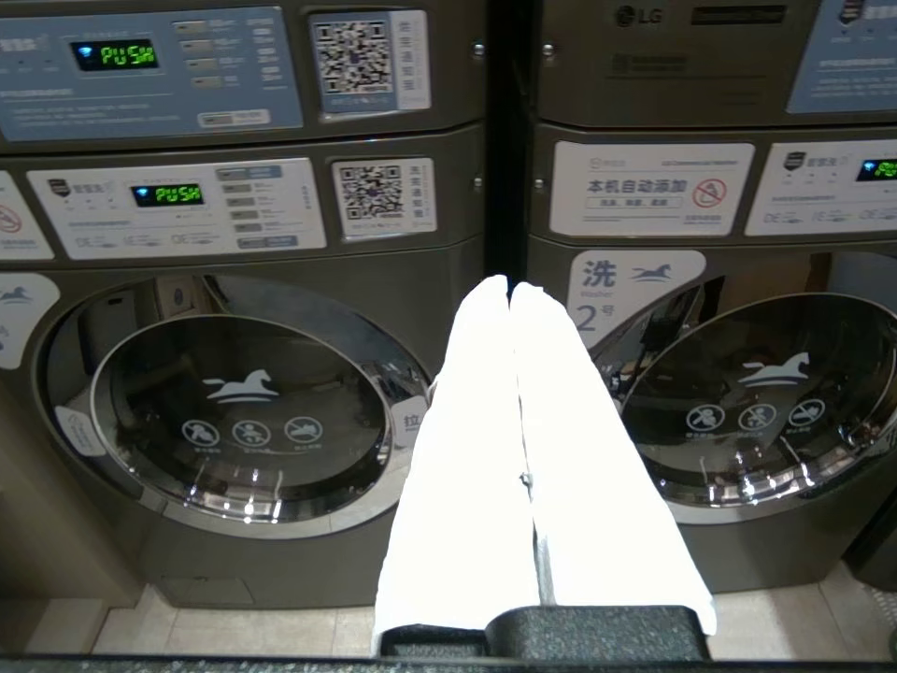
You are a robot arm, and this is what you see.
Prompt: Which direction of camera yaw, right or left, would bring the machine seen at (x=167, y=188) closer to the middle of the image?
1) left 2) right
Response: 1

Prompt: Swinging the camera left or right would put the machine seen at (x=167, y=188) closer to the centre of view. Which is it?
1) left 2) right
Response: 1

